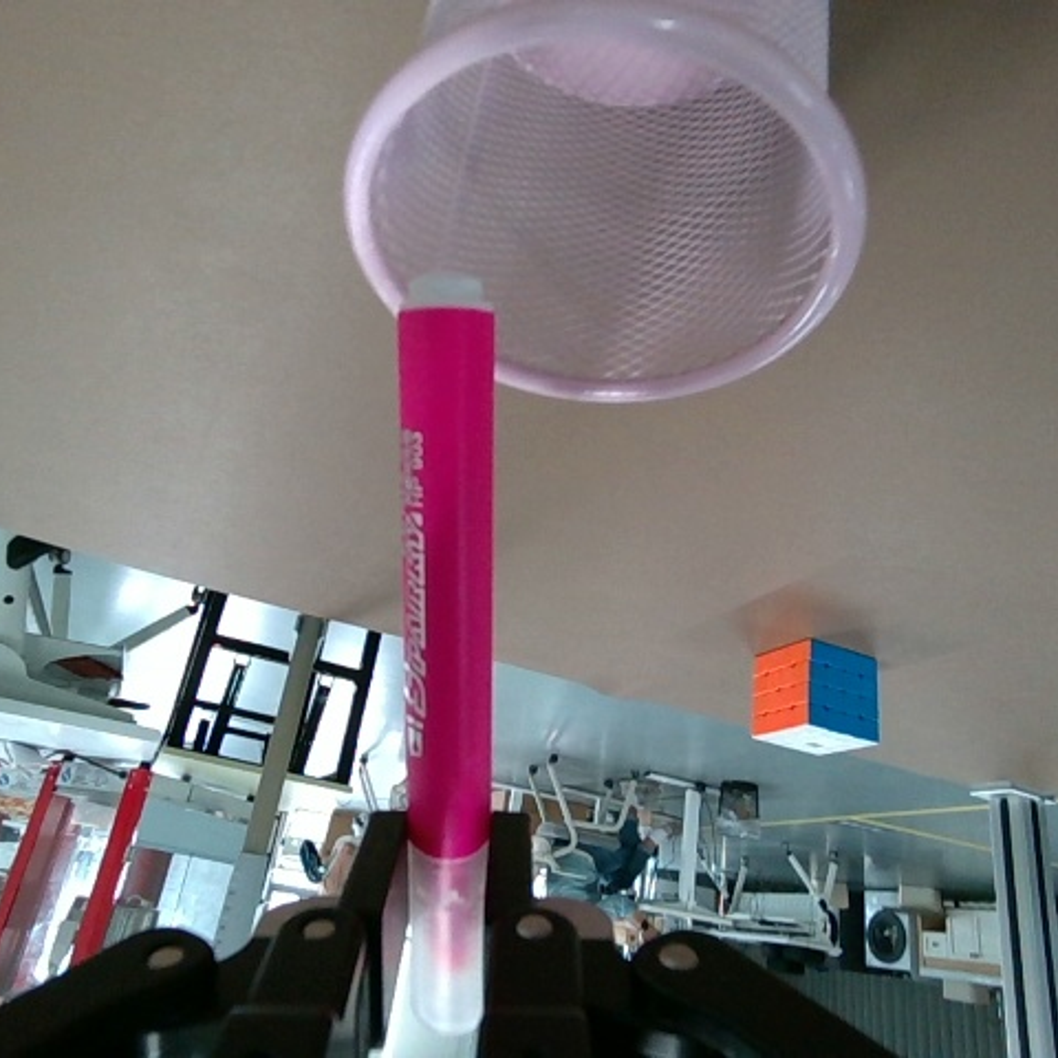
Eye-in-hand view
In a mirrored, selfie-style preview of this shot, which way from the pale pink cup is the colour cube at (814, 695): right or left?
left

If this photo were mirrored left-to-right, would the colour cube at (814, 695) appear on the left or right of the pale pink cup?
left

